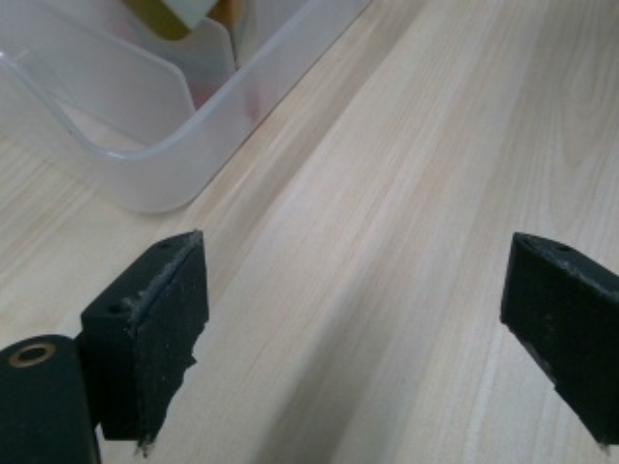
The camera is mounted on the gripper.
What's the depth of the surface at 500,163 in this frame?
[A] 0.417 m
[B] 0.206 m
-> [B]
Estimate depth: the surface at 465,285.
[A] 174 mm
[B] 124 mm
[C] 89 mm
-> [A]
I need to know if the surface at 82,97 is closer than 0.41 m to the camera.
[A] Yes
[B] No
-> [A]
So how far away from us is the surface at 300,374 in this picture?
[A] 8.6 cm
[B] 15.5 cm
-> [B]
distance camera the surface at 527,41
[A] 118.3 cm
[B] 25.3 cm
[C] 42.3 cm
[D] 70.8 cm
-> [B]
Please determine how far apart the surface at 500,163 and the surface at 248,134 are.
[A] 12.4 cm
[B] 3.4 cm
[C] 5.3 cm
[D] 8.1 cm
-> [A]
